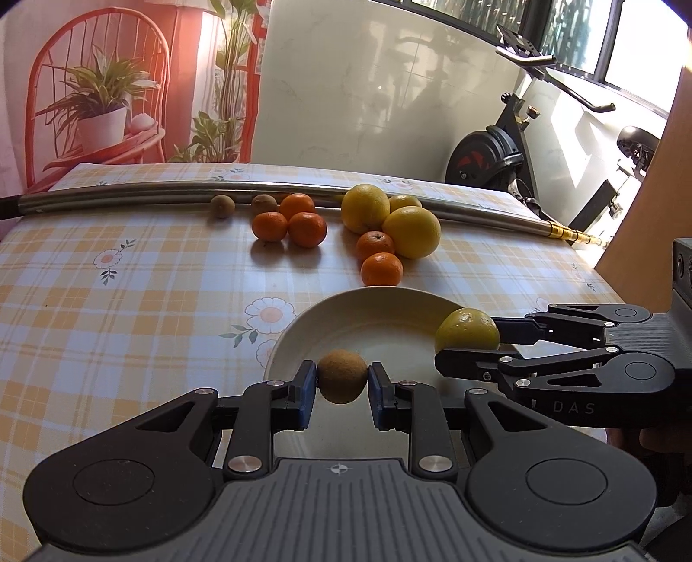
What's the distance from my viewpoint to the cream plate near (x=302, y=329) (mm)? 212
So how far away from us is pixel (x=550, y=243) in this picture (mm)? 483
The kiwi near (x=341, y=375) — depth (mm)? 143
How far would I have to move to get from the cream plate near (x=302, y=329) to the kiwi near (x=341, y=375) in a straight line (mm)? 74
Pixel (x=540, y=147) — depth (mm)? 1155
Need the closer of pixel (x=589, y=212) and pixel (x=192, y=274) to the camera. pixel (x=192, y=274)
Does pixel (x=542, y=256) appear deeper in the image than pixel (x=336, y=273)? yes
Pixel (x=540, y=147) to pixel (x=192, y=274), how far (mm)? 1513
